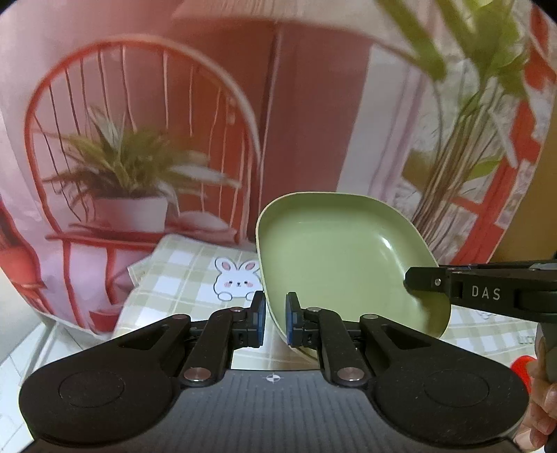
camera range to the point at (96, 256): 41.9 centimetres
camera range to the point at (201, 34): 20.3 centimetres
camera range to the point at (115, 66): 21.1 centimetres
camera range to the point at (99, 300): 43.1 centimetres
